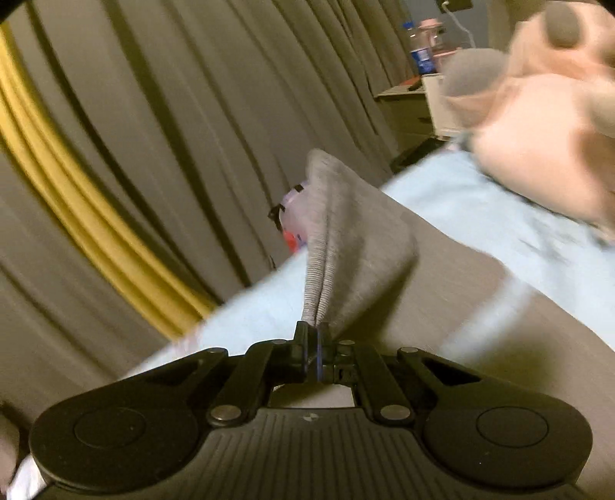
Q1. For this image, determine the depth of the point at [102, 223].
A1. That's 77.4 cm.

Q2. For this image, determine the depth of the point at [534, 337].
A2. That's 15.7 cm.

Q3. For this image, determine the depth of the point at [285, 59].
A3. That's 82.0 cm.

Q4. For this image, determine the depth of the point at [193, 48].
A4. That's 70.5 cm.

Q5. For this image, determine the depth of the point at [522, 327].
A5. That's 16.8 cm.

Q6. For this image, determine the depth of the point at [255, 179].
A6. That's 99.5 cm.

